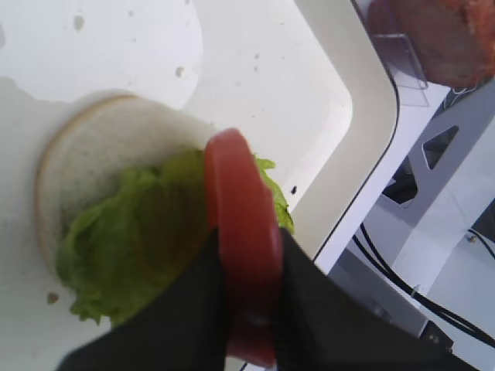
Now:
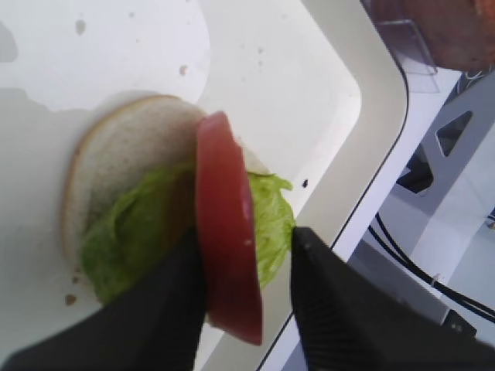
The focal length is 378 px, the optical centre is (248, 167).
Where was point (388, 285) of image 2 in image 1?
[370, 294]
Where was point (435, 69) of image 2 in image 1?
[426, 83]
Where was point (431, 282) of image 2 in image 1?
[412, 293]
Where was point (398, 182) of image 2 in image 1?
[384, 193]
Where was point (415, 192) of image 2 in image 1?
[399, 203]
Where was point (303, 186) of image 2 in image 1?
[292, 193]
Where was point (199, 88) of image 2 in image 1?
[194, 90]
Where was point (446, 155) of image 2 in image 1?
[431, 168]
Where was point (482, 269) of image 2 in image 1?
[461, 281]
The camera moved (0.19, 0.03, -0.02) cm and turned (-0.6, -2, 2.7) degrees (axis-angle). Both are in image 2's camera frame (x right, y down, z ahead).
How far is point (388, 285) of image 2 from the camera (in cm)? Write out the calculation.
In image 1: (370, 294)
Lens distortion: small
Corrected for the turn = (370, 294) rotated by (0.6, 2, -2.7) degrees = (390, 285)
Shift in x = 390 − 388 = 2 px, too small to triangulate
Estimated depth ≈ 37.3 cm
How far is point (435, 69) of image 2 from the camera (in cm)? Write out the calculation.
In image 1: (426, 83)
Lens distortion: small
Corrected for the turn = (426, 83) rotated by (0.6, 2, -2.7) degrees = (439, 69)
Shift in x = 439 − 435 = 4 px, too small to triangulate
Estimated depth ≈ 20.5 cm
